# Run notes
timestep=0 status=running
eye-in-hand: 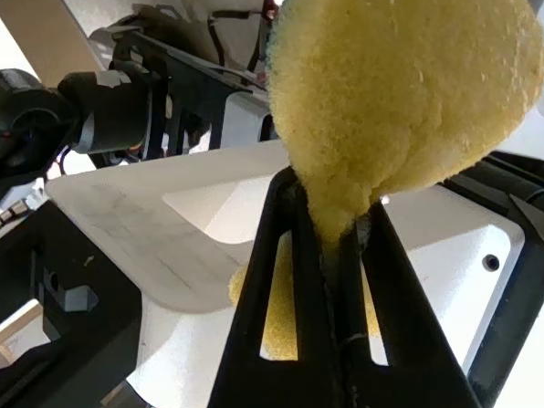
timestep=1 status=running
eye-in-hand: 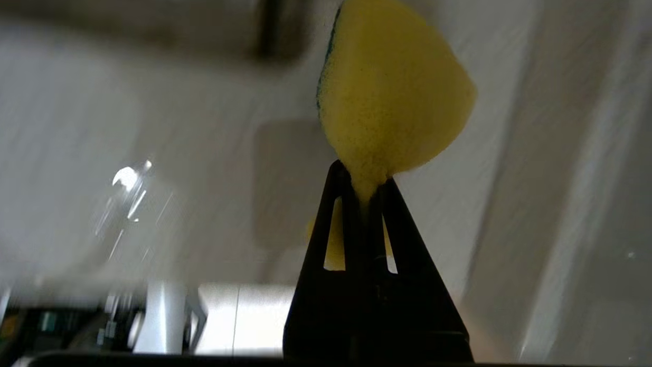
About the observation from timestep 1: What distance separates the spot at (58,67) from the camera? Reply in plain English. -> About 119 mm from the camera.
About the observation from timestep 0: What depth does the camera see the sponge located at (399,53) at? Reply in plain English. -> The depth is 101 mm.
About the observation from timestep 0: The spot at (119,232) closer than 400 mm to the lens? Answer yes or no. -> Yes.
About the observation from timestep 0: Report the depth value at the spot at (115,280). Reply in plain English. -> The camera is 251 mm from the spot at (115,280).
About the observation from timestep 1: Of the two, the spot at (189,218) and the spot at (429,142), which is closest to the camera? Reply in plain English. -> Going with the spot at (429,142).
